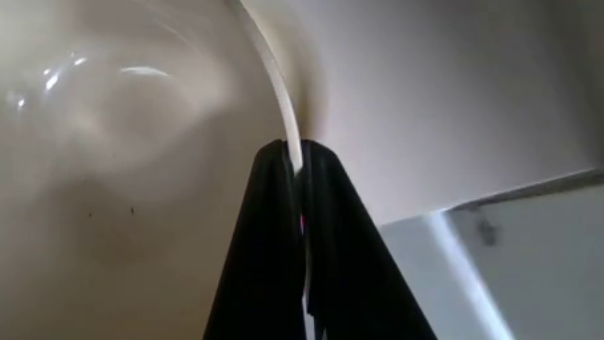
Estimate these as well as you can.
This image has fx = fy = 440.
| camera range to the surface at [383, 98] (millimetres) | 241 |
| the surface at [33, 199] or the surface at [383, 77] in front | surface at [33, 199] |
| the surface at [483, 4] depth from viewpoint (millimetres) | 234 |
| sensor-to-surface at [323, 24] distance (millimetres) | 242 |
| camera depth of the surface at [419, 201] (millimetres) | 242 |
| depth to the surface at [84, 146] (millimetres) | 184 |
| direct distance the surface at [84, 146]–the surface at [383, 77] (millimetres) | 156 |
